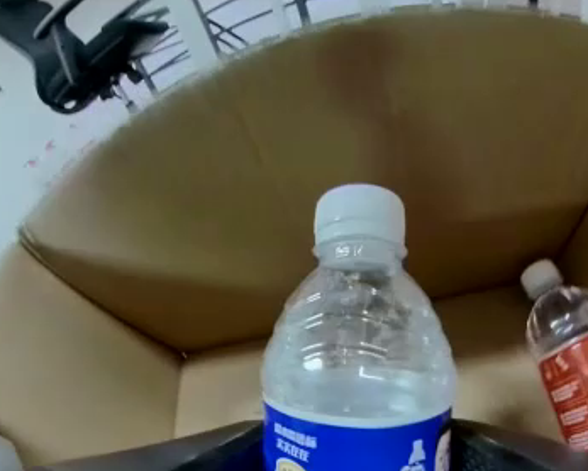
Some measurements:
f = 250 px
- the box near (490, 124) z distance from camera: 9.5 cm.
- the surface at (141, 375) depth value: 21.6 cm.
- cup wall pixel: Cup wall not found.
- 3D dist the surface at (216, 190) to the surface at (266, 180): 2.7 cm.
